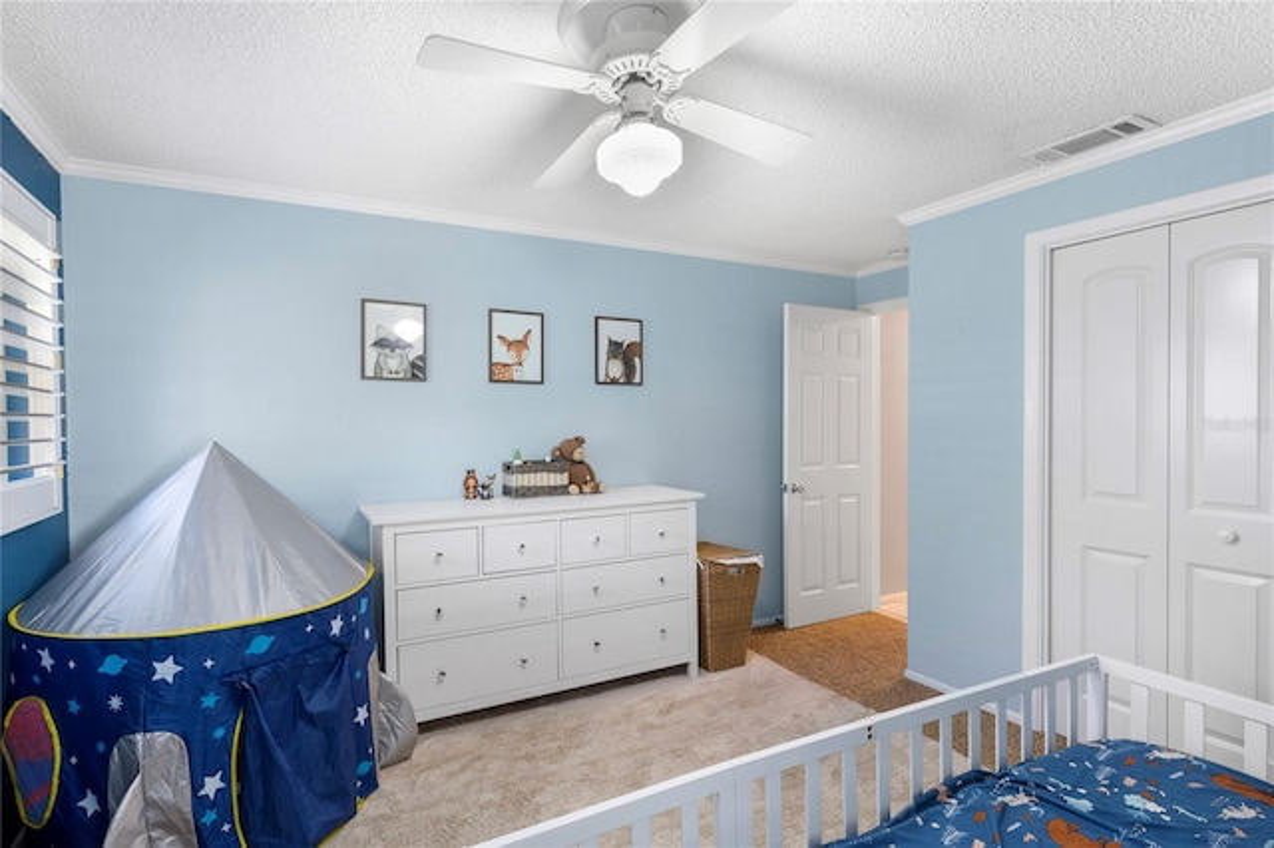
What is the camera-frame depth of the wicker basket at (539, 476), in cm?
330.1
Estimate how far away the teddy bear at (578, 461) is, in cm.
342.5
